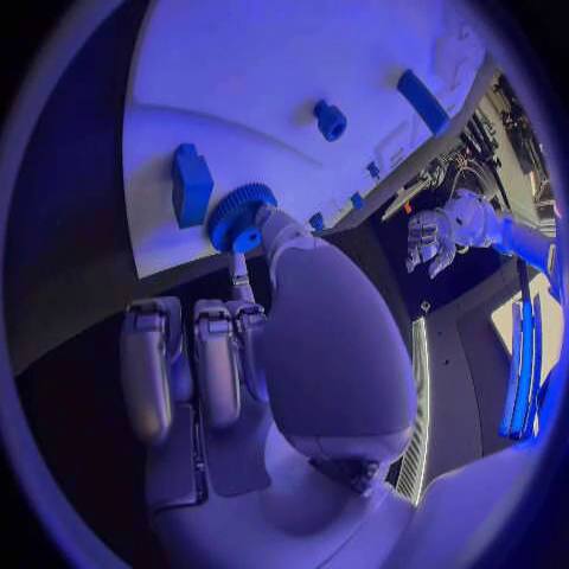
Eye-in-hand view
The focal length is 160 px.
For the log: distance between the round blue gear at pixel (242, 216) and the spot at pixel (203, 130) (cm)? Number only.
6.0

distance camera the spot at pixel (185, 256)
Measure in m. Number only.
0.128

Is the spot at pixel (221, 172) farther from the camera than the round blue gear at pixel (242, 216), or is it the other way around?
round blue gear at pixel (242, 216)

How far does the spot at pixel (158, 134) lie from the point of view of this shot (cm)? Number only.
4.2

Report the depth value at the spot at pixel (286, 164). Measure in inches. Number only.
4.1

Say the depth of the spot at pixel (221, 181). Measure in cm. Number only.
8.5

